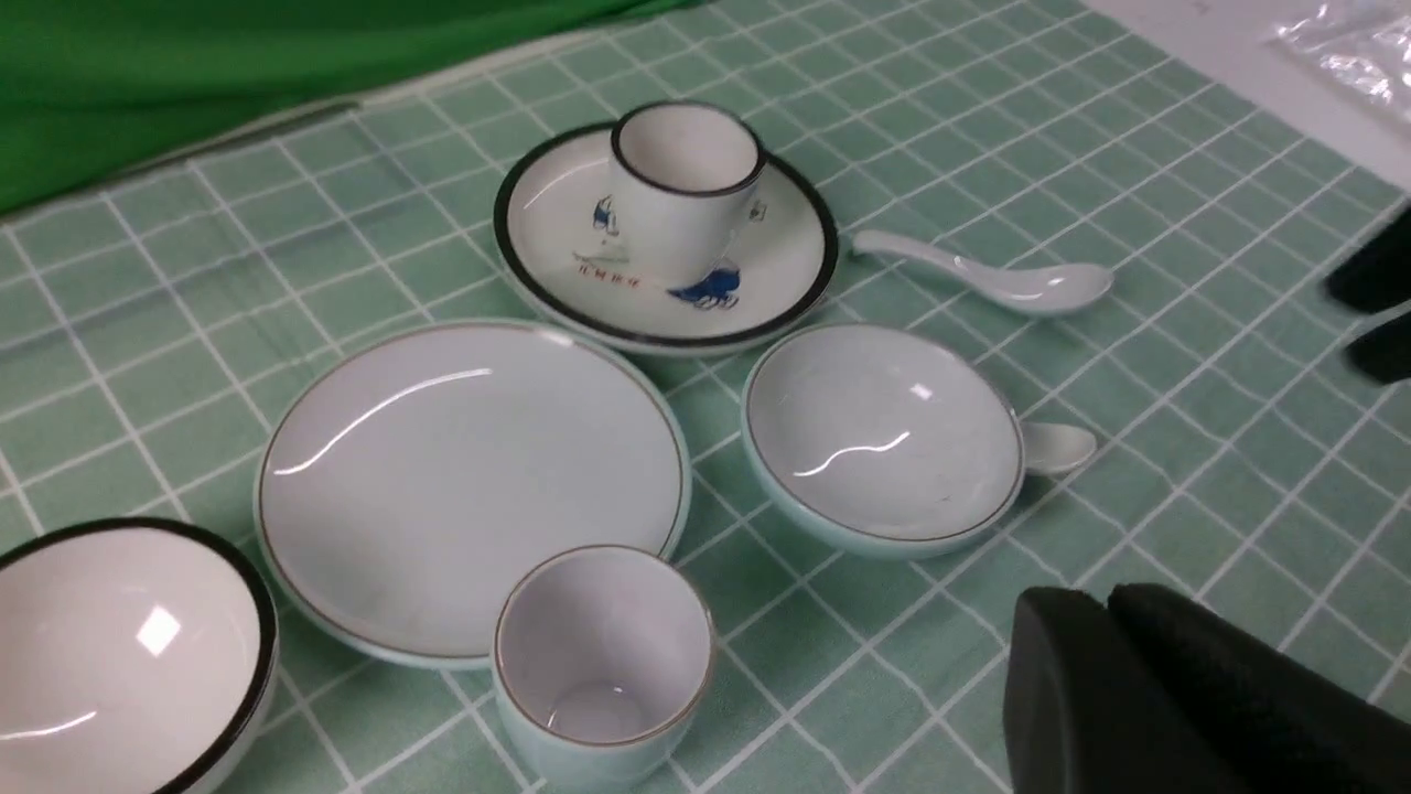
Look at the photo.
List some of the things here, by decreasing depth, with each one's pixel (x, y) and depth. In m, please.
white ceramic spoon: [1064, 288]; 0.562 m
white plate: [556, 231]; 0.554 m
green cloth: [90, 90]; 0.515 m
white cup: [685, 175]; 0.508 m
white plate: [875, 440]; 0.490 m
white ceramic spoon: [1051, 449]; 0.481 m
white plate: [401, 499]; 0.428 m
white cup: [603, 655]; 0.385 m
white bowl: [138, 655]; 0.352 m

